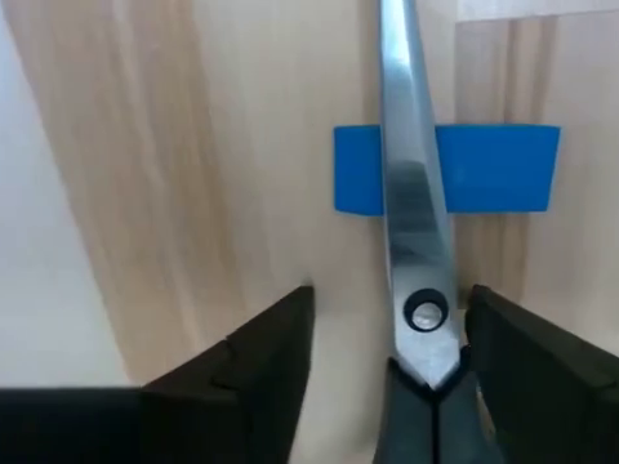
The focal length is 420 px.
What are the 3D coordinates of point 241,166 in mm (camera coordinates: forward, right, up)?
(90, -14, 14)

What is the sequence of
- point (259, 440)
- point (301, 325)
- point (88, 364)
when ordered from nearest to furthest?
point (259, 440)
point (301, 325)
point (88, 364)

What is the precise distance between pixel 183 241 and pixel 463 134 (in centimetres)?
6.3

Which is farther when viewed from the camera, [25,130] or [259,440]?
[25,130]

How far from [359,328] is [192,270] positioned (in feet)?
0.138

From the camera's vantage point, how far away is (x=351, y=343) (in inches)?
4.13

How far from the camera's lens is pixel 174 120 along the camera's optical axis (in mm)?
87

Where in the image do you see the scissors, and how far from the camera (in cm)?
(412, 245), 8.2 cm

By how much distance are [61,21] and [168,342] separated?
0.070 meters

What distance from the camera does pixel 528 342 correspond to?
0.069 m

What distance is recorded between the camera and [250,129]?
0.286ft

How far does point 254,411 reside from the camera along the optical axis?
61 mm

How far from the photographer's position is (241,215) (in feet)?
0.306

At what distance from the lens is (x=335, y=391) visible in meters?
0.110

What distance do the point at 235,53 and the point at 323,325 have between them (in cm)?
6.4

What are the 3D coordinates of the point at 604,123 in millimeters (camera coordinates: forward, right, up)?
(86, 66, 24)

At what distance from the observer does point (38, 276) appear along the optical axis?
0.098 metres

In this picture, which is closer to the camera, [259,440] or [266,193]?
[259,440]
